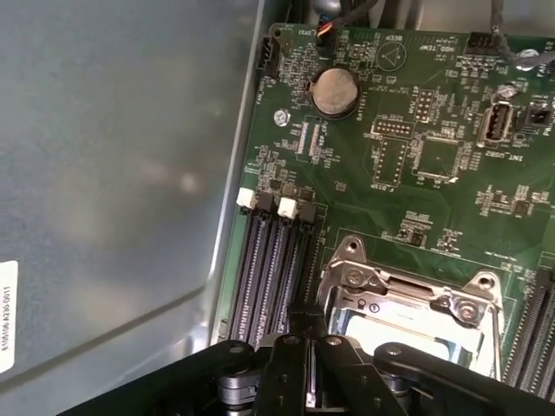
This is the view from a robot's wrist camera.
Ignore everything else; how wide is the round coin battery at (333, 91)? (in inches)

I'd say 0.8 in.

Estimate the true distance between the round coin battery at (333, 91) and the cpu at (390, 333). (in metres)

They're about 0.107 m apart.

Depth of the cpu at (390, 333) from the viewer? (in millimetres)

About 146 mm from the camera.

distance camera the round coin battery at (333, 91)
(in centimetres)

Depth: 14.9 cm.

